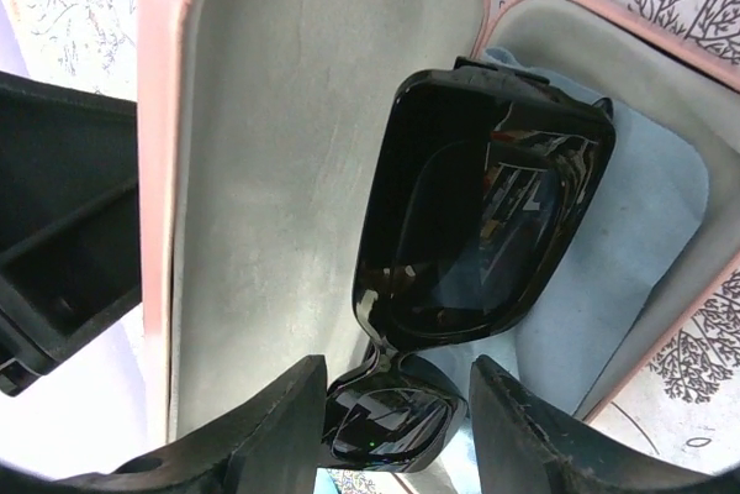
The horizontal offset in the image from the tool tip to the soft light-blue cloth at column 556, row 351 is 4.4cm to the right.
